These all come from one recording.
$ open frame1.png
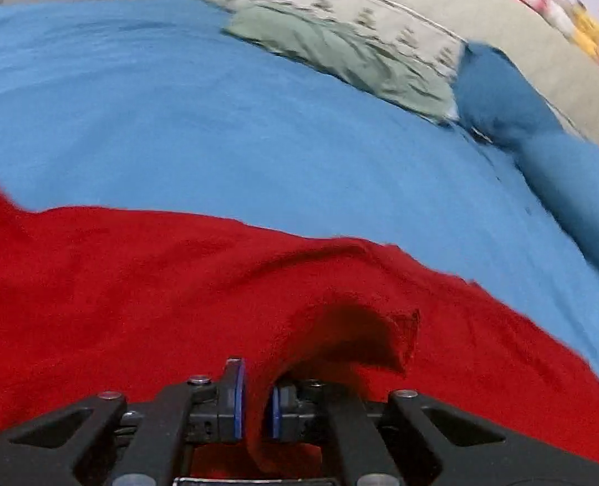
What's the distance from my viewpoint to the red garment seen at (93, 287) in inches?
Depth: 6.2 inches.
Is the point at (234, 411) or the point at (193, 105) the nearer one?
The closer one is the point at (234, 411).
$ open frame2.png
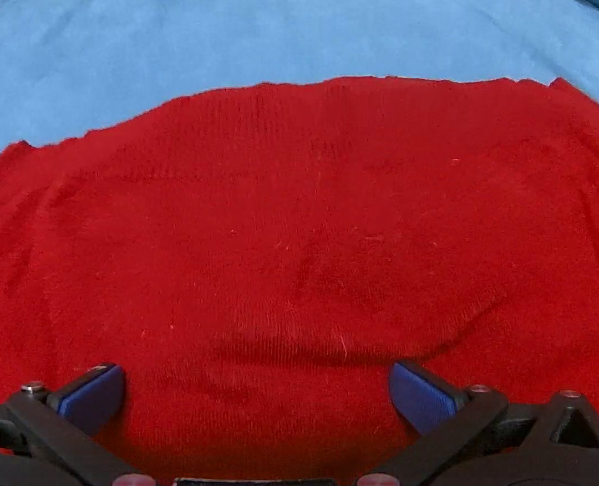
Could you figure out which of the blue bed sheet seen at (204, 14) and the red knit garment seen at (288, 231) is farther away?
Looks like the blue bed sheet.
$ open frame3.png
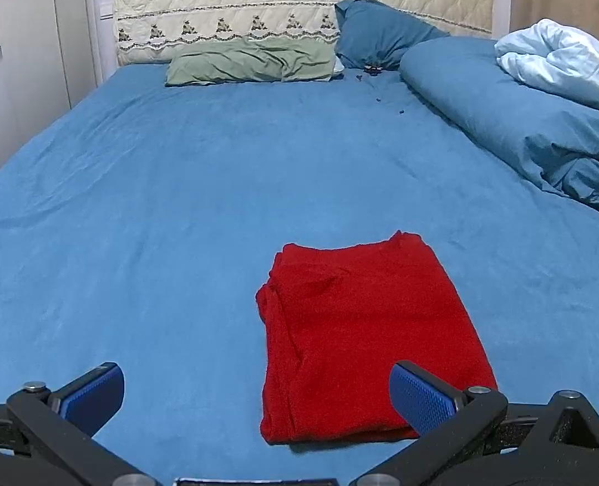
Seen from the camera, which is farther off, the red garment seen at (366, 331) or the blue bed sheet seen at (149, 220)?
The blue bed sheet, by depth.
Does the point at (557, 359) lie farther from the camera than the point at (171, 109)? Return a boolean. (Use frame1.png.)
False
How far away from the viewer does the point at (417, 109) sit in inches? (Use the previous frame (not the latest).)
Approximately 8.2 inches.
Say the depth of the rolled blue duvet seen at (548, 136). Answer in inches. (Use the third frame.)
The camera is 26.9 inches from the rolled blue duvet seen at (548, 136).
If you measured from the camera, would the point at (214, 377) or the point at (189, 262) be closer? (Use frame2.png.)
The point at (214, 377).
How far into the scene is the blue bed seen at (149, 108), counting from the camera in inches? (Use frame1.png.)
The camera is 13.6 inches from the blue bed seen at (149, 108).
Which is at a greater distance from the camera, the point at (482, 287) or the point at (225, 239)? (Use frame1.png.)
The point at (482, 287), I'd say.
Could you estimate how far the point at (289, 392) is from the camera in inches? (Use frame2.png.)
Roughly 4.9 inches.
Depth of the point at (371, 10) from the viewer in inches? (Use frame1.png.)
46.5 inches, roughly.
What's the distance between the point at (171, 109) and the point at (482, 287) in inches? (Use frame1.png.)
Straight line: 12.9 inches.
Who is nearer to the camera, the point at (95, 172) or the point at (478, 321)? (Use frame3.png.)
The point at (478, 321) is in front.
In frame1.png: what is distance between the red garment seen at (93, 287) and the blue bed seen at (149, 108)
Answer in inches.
Approximately 9.6 inches.
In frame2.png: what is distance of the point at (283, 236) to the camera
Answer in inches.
Depth: 6.3 inches.
